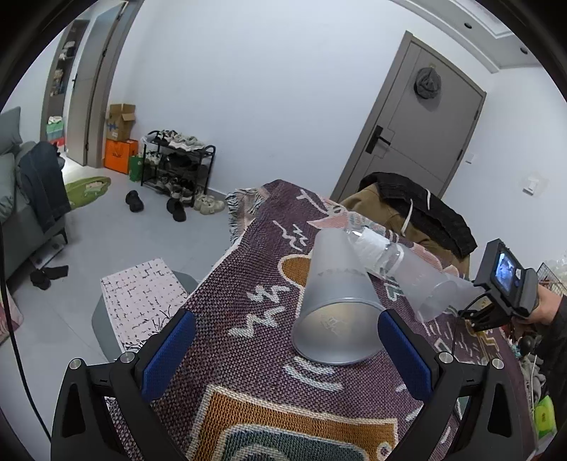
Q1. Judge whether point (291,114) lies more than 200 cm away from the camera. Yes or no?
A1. no

